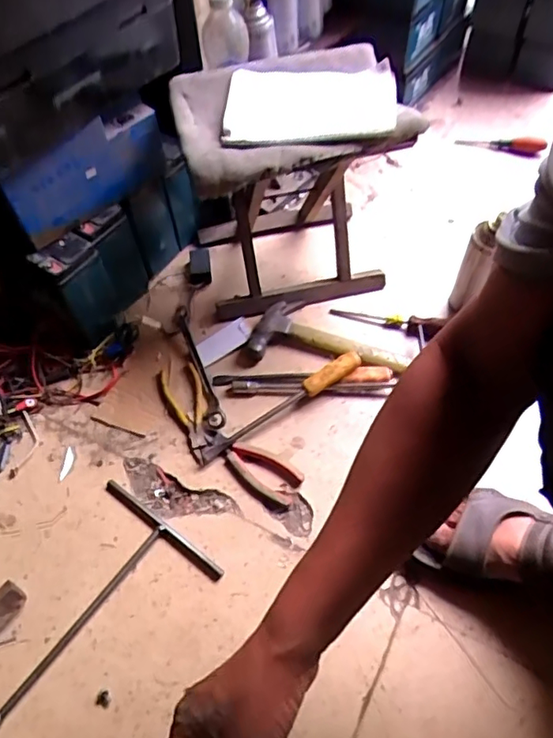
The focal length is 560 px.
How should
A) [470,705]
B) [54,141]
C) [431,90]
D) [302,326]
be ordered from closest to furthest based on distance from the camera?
[470,705] < [54,141] < [302,326] < [431,90]

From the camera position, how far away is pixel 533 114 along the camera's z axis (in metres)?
1.25

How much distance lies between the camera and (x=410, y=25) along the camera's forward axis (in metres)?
1.12

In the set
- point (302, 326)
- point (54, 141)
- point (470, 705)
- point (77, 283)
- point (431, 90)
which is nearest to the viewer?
point (470, 705)

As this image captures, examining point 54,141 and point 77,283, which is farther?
point 77,283

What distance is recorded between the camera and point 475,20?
4.252ft

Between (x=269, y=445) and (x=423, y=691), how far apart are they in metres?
0.34

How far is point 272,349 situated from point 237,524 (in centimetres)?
26.9

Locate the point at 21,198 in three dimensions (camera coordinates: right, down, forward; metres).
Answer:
(-0.318, -0.212, 0.694)

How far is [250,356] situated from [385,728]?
499 mm

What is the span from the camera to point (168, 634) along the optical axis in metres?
0.63

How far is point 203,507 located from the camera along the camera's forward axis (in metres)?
0.73

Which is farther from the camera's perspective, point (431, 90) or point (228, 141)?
point (431, 90)

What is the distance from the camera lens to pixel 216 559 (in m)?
0.69

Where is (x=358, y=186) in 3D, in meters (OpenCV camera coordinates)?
(0.167, -0.373, 1.140)

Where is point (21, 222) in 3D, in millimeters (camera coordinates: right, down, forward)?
(-332, -191, 726)

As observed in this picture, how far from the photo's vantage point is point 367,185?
1144 mm

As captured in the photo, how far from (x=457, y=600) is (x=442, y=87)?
118.6 cm

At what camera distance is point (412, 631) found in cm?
64.1

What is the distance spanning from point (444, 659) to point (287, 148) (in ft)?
2.05

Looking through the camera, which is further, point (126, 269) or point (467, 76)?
point (467, 76)

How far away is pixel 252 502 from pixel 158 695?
0.785 ft

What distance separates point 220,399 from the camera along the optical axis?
0.81 metres
